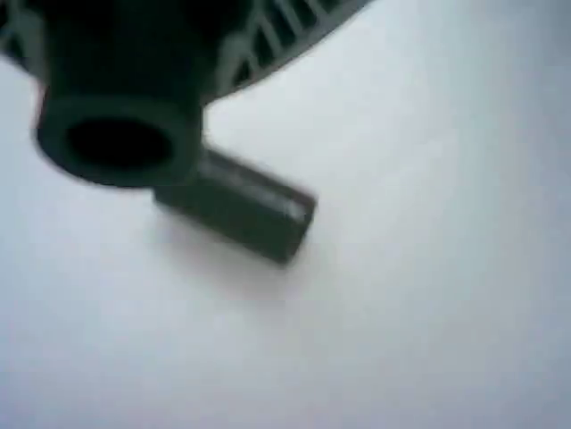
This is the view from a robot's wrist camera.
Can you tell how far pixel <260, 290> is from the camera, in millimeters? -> 248 millimeters, roughly.
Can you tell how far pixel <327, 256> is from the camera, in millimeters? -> 246 millimeters, roughly.
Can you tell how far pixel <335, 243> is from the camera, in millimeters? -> 244 millimeters, roughly.
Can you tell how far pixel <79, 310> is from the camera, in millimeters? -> 241 millimeters, roughly.
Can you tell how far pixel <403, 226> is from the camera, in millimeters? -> 246 millimeters, roughly.
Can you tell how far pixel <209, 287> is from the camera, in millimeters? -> 244 millimeters, roughly.
